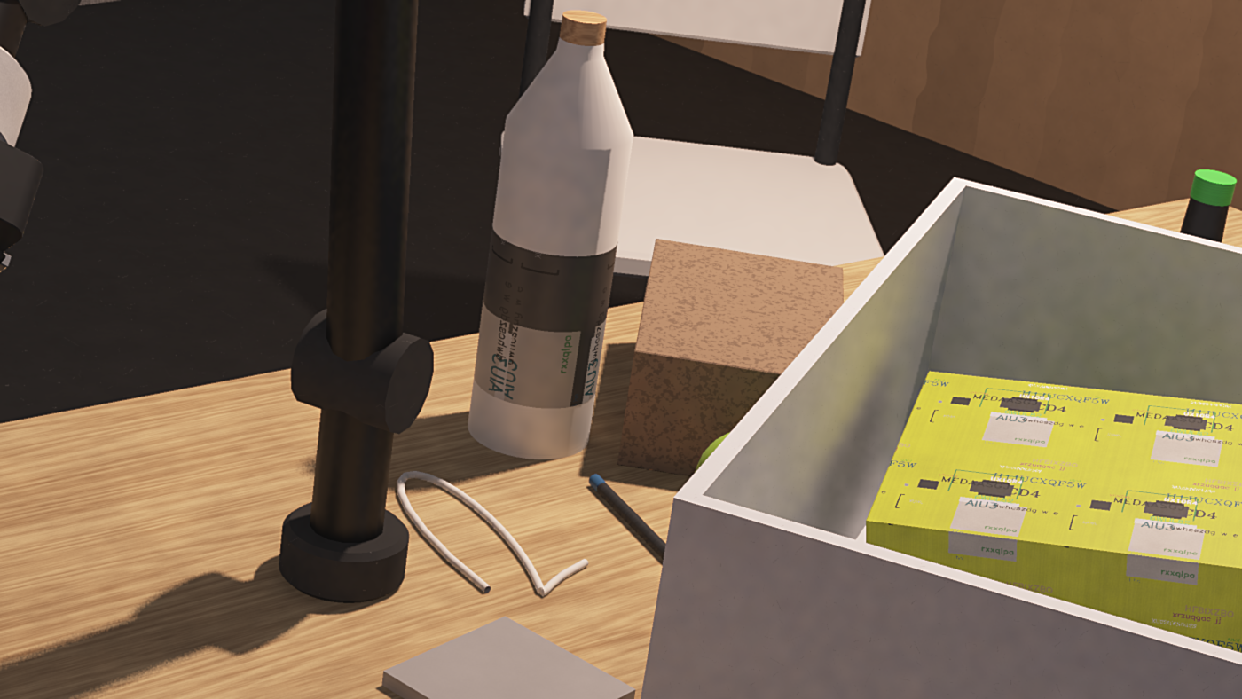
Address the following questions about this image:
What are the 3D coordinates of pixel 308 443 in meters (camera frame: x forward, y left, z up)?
(1.653, 0.217, -0.065)

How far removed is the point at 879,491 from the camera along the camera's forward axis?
1.434 metres

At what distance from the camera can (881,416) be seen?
5.225ft

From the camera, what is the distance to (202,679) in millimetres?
1357

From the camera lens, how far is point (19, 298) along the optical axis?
3405 mm

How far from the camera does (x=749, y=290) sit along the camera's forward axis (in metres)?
1.789

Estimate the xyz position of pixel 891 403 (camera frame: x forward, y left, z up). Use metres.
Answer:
(1.615, -0.184, -0.036)

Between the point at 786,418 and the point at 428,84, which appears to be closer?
the point at 786,418

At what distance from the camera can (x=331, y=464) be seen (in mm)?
1438

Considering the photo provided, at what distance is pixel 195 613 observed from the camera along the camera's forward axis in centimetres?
142.3

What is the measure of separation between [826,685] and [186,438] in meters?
0.626

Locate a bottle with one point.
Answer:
(552, 253)

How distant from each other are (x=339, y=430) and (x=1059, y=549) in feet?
1.415

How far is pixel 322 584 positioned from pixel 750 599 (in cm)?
37.9

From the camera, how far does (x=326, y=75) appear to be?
14.986 ft

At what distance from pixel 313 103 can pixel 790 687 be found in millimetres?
3357

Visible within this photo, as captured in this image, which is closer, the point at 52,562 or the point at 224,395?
the point at 52,562

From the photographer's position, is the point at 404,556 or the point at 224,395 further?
the point at 224,395
